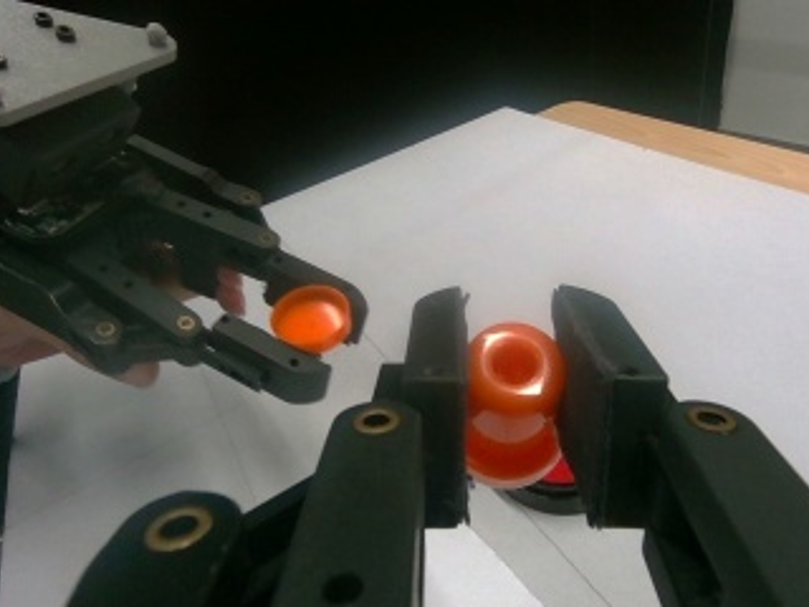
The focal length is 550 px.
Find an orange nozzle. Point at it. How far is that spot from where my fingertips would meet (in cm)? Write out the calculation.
Where the fingertips would meet: pixel (505, 334), depth ~ 11.2 cm
Orange nozzle: pixel (312, 309), depth ~ 18.9 cm
Ahead = object depth - fingertip depth = 18.9 - 11.2 = 7.7 cm
Right of the fingertips ~ -6.0 cm
Down from the fingertips ~ -0.4 cm
Total distance = sqrt(ahead**2 + right**2 + down**2) = sqrt(7.7**2 + (-6.0)**2 + (-0.4)**2) = 9.8 cm
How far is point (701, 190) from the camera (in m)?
0.402
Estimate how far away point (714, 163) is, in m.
0.468
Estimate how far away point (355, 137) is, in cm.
60.4
